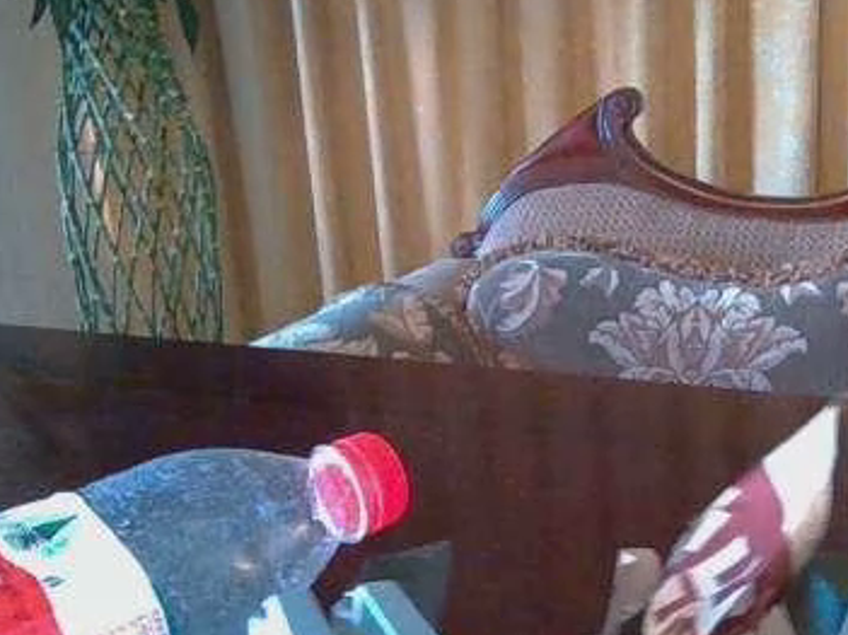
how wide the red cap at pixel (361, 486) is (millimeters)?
30 mm
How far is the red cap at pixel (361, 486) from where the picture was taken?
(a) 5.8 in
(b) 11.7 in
b
